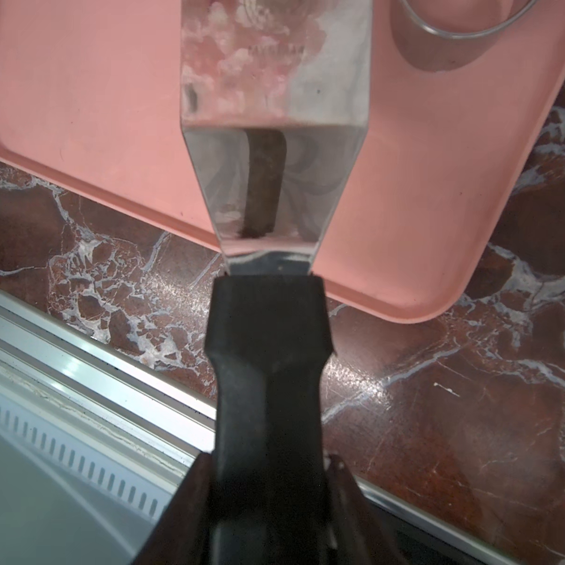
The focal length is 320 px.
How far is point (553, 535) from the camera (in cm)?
21.0
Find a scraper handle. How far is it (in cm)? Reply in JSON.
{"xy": [275, 472], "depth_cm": 6.9}
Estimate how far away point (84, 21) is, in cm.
22.8
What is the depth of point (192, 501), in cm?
7.2
